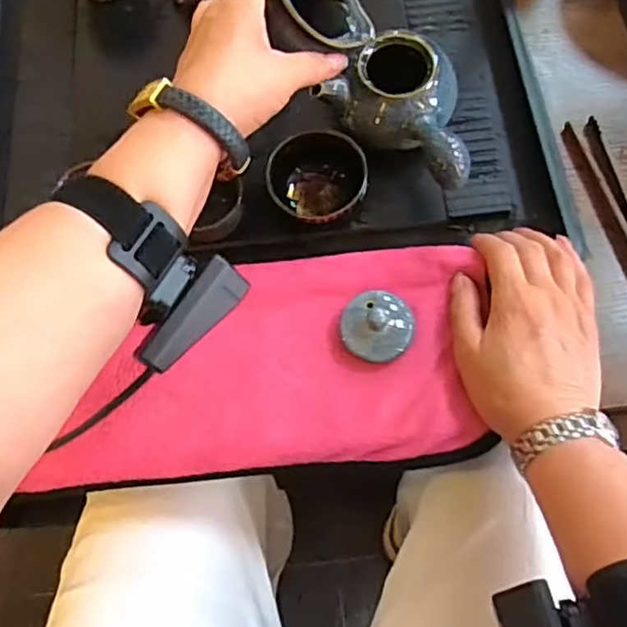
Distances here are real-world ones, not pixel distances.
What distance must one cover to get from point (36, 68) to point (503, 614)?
0.55 metres

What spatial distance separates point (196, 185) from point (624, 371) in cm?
30.9

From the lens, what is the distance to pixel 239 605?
502mm

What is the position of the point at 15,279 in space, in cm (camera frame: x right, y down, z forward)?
(-12.3, -1.4, 26.3)

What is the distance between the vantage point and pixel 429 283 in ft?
1.47

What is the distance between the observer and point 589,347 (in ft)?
1.34

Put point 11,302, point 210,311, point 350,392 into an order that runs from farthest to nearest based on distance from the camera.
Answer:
point 350,392, point 210,311, point 11,302

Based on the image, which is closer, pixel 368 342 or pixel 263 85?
pixel 263 85

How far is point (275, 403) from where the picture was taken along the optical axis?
1.426ft

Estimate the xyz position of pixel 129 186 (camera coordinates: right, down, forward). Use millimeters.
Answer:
(-89, -62, 304)

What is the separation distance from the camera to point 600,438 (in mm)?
379

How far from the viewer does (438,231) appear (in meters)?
0.50

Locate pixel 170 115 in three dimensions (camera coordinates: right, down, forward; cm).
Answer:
(-7.4, -10.3, 32.2)

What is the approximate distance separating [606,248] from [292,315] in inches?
9.10

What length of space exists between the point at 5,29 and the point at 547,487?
591 millimetres

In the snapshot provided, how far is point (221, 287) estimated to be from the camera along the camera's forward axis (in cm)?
34.7

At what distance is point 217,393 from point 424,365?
142mm

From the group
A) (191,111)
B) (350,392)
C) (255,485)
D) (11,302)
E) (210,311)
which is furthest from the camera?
(255,485)

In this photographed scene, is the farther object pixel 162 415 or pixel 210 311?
pixel 162 415

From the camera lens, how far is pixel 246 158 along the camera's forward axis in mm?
345

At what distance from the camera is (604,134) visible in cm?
48.8

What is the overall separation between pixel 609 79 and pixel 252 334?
0.36 m
